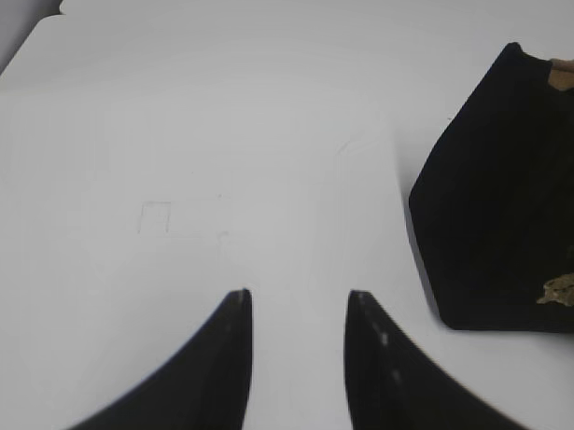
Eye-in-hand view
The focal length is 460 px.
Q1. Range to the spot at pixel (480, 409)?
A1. 0.071 meters

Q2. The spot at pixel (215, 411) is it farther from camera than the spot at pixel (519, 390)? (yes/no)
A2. No

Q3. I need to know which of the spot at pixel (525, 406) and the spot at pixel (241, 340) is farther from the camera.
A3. The spot at pixel (525, 406)

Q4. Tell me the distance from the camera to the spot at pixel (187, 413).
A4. 0.067 meters

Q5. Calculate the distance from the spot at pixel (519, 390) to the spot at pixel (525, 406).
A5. 0.007 meters

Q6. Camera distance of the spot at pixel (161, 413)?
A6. 0.067 meters

